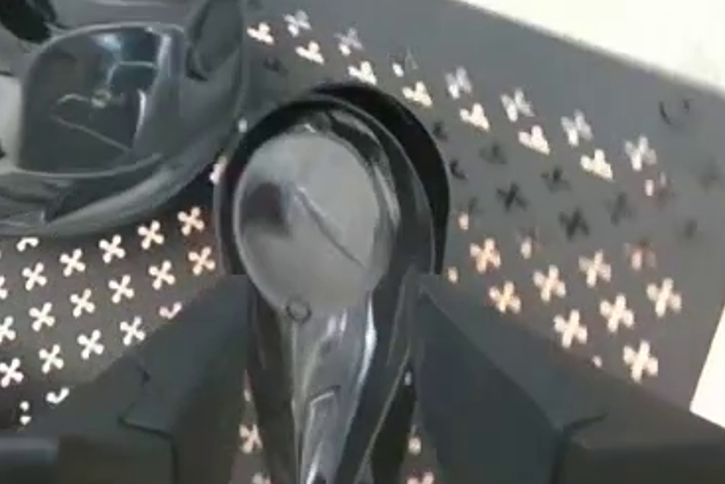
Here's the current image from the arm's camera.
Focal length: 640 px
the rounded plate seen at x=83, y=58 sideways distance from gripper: 57 mm to the left.
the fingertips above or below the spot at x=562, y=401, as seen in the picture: Above.
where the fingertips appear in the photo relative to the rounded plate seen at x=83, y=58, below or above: Below.
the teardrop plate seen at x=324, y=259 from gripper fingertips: 19 mm.
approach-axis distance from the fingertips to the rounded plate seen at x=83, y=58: 63 mm.
